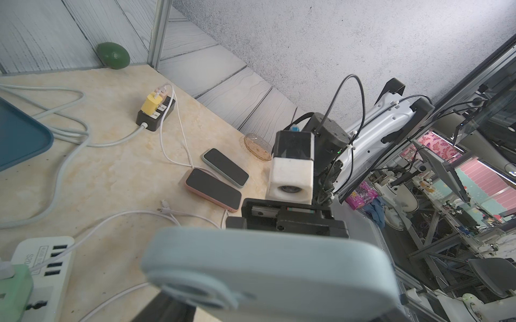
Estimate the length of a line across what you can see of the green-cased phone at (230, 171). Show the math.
Physical span ≈ 14.2 cm
Edges: (205, 152), (245, 182)
Apparent span = sqrt((245 - 205)^2 + (182 - 152)^2) = 50 px
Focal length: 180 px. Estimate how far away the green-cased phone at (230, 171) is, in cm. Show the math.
Distance from the camera = focal length * physical span / apparent span = 180 * 14.2 / 50 = 51.1 cm
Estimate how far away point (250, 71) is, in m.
0.96
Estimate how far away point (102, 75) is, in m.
0.48
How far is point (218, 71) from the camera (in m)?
0.84
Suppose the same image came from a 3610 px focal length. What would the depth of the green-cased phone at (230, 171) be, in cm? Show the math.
Distance from the camera = focal length * physical span / apparent span = 3610 * 14.2 / 50 = 1025.2 cm
